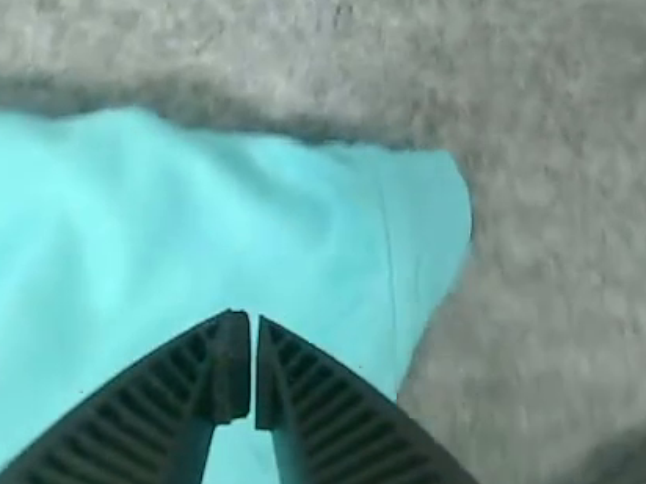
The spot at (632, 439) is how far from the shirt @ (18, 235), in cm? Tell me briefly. Close to 18.5 cm.
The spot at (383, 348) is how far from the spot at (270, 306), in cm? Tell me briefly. Close to 3.1 cm.
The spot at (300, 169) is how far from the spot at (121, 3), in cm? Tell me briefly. Close to 6.1 cm.
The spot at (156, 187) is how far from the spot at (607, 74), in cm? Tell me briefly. Close to 12.1 cm.
